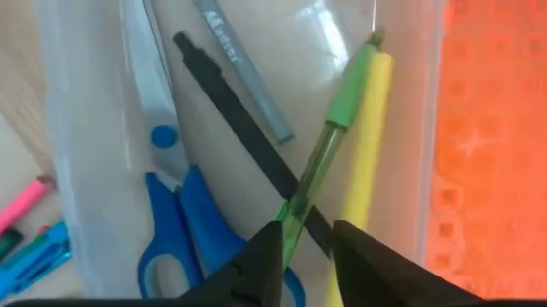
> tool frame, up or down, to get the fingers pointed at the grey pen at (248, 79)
Up
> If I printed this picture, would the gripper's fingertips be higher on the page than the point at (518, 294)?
Yes
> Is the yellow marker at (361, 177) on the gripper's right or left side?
Right
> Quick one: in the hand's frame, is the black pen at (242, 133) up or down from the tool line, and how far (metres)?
0.026 metres up
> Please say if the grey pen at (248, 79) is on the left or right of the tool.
Left
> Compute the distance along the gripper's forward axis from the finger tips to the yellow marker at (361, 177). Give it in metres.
0.025 metres
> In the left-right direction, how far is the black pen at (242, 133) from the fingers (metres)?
0.026 metres left
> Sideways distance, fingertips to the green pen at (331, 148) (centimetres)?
1.1 centimetres right
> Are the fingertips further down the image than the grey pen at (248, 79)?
Yes
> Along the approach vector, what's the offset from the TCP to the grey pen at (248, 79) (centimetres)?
4.8 centimetres
